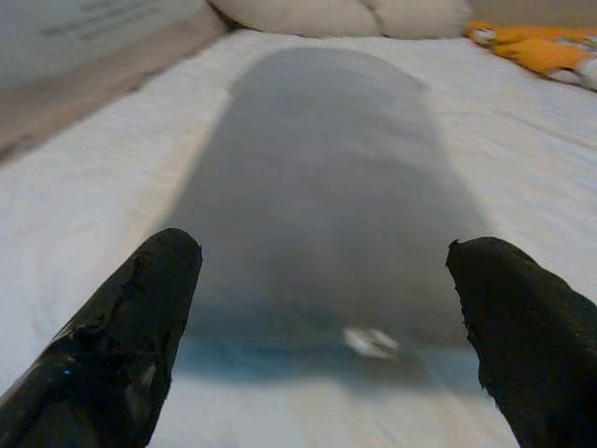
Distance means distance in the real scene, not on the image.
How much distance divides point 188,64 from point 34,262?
65.1 cm

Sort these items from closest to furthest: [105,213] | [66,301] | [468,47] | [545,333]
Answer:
[545,333] < [66,301] < [105,213] < [468,47]

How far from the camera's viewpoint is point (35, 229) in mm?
401

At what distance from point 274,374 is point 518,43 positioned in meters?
0.992

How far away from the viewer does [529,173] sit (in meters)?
0.488

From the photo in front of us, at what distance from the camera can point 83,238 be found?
1.264 ft

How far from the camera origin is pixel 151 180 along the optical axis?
47.1 cm

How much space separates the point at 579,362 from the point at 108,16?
89.8 centimetres

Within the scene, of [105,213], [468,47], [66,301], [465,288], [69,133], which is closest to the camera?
[465,288]

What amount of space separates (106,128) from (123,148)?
0.300 ft

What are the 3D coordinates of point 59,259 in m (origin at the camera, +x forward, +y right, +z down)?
(0.361, -0.228, 0.035)

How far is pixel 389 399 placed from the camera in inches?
9.78

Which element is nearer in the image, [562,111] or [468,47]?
[562,111]

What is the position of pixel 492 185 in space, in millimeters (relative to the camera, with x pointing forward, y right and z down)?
(458, 239, -46)

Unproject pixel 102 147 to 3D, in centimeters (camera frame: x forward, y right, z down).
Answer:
(54.9, -28.4, -11.2)

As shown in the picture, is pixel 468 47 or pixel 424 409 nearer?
pixel 424 409

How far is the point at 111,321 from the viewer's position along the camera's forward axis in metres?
0.061

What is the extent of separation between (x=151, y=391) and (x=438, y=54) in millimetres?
1044

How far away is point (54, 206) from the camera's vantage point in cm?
43.3

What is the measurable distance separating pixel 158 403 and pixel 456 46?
1.139m

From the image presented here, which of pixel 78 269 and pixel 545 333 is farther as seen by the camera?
pixel 78 269

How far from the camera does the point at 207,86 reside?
0.753m

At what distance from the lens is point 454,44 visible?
1.004 metres
